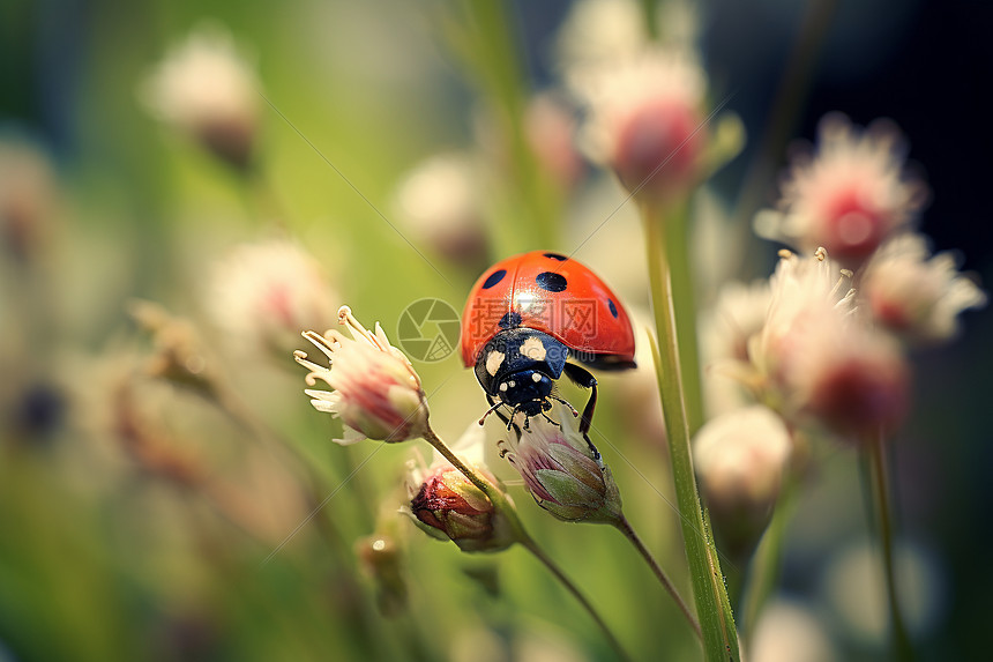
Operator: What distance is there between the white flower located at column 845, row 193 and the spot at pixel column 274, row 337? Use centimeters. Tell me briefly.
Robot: roughly 2.5 centimeters
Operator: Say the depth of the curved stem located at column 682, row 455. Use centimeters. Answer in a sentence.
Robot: Its depth is about 4.2 centimeters.
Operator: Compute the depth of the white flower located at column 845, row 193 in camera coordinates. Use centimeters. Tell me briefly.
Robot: 5.3 centimeters or so.
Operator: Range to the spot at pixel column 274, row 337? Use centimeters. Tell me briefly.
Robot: 5.7 centimeters.
